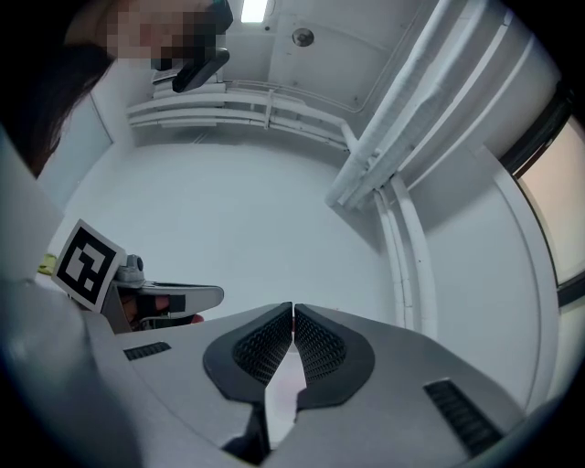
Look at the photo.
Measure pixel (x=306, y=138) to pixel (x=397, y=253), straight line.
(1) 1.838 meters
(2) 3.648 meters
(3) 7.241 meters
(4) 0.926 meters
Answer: 1
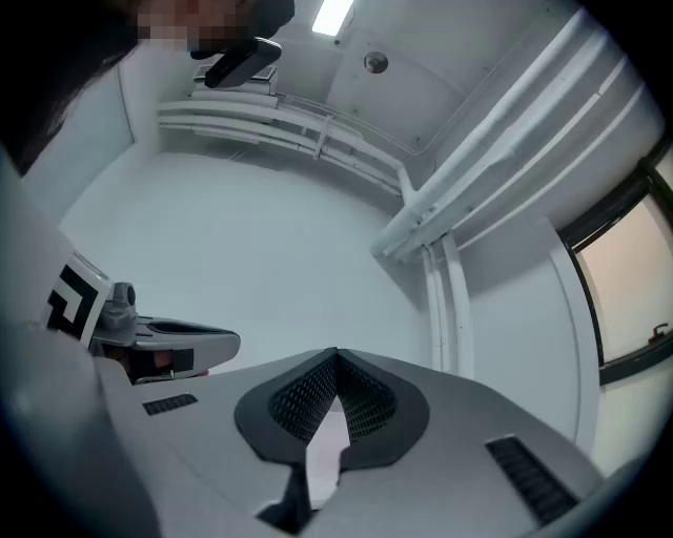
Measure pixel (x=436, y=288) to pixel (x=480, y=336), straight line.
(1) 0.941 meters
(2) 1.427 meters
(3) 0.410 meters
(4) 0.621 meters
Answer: 3
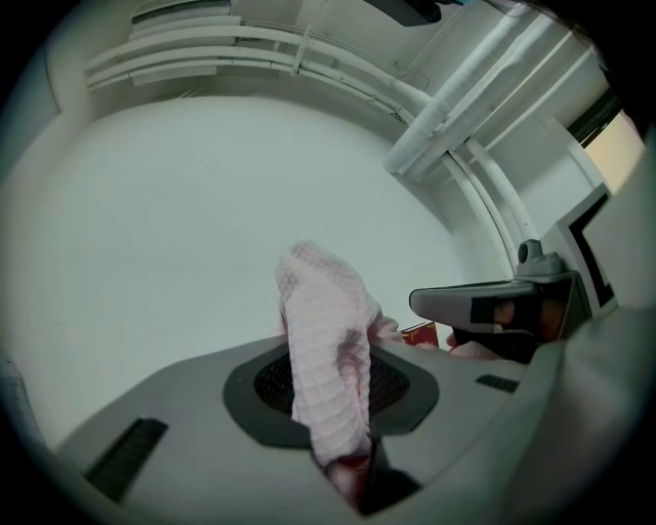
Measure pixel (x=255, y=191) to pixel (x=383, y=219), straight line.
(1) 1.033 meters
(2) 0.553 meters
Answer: 2
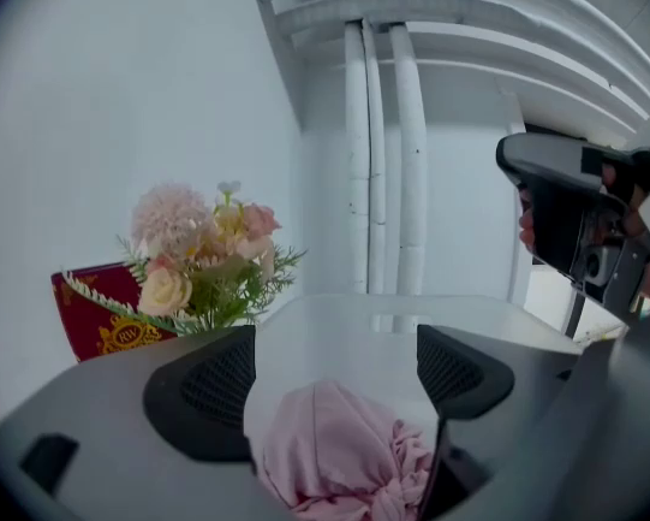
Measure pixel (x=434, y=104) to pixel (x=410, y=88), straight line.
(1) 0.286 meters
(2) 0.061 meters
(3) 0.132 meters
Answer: 1
